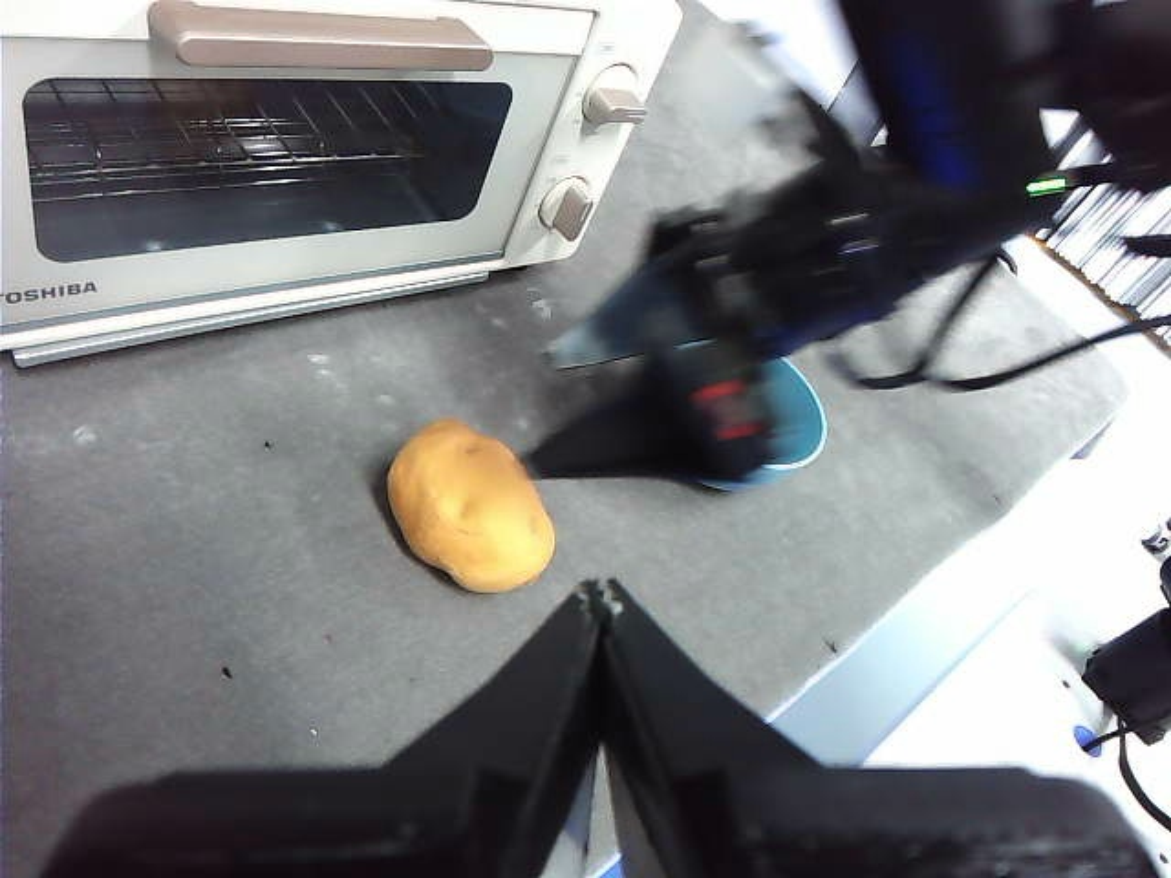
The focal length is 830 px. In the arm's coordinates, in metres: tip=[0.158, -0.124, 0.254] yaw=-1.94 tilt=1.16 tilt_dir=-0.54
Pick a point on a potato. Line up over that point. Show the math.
Potato: pixel (471, 505)
Where the gripper would land: below the picture
Error right in the picture: about 0.011 m
Error up in the picture: about 0.183 m
Picture right, in the arm's axes = (cos(yaw), sin(yaw)) = (cos(-1.94), sin(-1.94)) = (-0.361, -0.933)
Picture up, in the arm's axes = (-sin(yaw), cos(yaw)) = (0.933, -0.361)
Move = error right * picture right + error up * picture up = 0.011 * (-0.361, -0.933) + 0.183 * (0.933, -0.361) = (0.167, -0.076) m
New position = tip + move = (0.158, -0.124) + (0.167, -0.076) = (0.325, -0.200) m
Length of the move = sqrt(0.167^2 + (-0.076)^2) = 0.183 m
Lined up already (within 0.02 m)? 0.183 >= 0.02, so no
